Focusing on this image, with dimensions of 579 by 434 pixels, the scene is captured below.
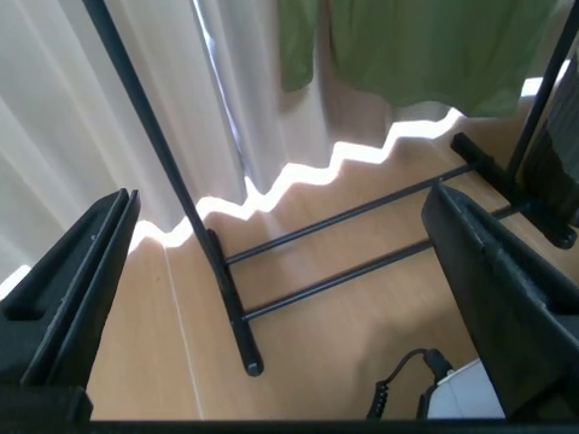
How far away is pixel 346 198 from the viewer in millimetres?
1091

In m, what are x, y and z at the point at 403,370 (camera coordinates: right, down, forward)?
(0.227, 0.310, 0.820)

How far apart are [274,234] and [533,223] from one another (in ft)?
2.024

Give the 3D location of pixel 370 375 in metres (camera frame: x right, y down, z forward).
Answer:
(0.163, 0.324, 0.823)

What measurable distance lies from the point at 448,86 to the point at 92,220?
2.134 ft

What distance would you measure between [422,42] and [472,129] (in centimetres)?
65.1

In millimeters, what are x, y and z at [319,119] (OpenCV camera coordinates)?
(69, -240, 982)

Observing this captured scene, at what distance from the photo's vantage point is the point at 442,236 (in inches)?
6.21

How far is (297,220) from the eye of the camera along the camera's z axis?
106.9cm

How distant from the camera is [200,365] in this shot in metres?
0.875

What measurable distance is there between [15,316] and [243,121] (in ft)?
2.828

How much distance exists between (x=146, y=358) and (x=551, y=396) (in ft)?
3.076

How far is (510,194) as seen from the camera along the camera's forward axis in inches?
40.06

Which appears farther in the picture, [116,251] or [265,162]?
[265,162]

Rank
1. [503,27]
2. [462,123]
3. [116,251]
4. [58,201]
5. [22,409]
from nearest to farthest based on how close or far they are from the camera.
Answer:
[22,409] < [116,251] < [503,27] < [58,201] < [462,123]

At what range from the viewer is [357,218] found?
1051mm

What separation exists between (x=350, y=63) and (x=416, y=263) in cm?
49.7

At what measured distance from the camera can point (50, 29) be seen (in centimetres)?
62.9

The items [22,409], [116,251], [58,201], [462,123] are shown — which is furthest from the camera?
[462,123]

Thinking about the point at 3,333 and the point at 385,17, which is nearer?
the point at 3,333

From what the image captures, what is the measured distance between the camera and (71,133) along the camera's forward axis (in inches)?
31.37

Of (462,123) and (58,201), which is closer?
(58,201)

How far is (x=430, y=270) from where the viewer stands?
0.945 metres
